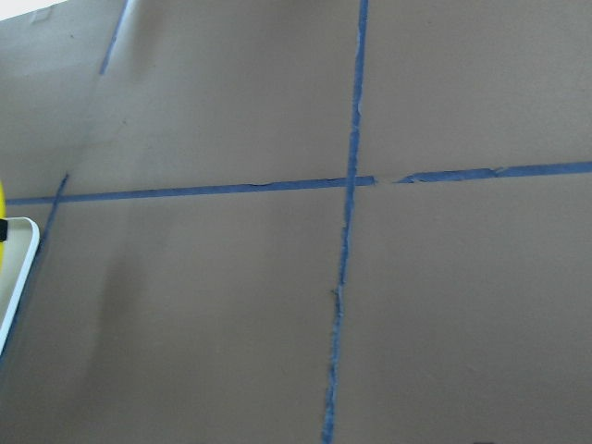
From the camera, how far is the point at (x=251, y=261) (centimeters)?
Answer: 42.6
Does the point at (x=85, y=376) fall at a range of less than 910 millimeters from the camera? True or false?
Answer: true
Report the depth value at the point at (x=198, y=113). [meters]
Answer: 0.532
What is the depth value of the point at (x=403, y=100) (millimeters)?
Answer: 433
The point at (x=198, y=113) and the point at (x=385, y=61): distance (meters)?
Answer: 0.232
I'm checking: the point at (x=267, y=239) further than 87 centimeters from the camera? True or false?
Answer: false
